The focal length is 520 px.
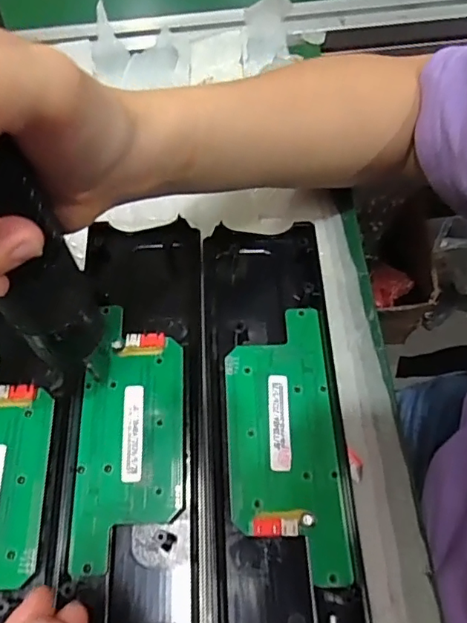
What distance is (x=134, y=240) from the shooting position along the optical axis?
1.069 feet

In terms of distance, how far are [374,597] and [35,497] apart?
17.1 cm

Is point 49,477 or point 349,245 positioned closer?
point 49,477

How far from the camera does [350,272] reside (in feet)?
1.086

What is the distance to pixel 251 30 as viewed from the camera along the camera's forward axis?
0.416 m

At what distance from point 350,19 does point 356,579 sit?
40.9 centimetres

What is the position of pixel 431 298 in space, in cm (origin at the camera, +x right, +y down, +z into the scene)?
(34.9, -2.6, 94.0)

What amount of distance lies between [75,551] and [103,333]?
4.37 inches

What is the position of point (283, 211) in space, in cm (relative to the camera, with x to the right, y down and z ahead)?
(3.2, -6.7, 34.5)

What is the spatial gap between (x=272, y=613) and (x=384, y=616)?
5.2 centimetres

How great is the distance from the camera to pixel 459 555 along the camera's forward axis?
0.359 meters

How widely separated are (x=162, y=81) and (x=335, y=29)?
0.152 meters

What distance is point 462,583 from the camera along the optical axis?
0.356 metres

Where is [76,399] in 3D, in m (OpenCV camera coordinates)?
(-0.086, 0.047, 0.284)

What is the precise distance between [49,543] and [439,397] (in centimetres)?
35.5

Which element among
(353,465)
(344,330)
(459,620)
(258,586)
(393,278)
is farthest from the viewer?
(393,278)

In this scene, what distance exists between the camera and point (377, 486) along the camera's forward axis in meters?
0.275

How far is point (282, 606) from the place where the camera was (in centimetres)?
24.7

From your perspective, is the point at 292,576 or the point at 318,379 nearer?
the point at 292,576

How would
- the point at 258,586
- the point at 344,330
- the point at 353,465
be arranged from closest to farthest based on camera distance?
the point at 258,586 < the point at 353,465 < the point at 344,330

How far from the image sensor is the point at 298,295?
31.4 cm

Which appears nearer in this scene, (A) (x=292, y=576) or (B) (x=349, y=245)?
(A) (x=292, y=576)

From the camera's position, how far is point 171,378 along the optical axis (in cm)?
28.7
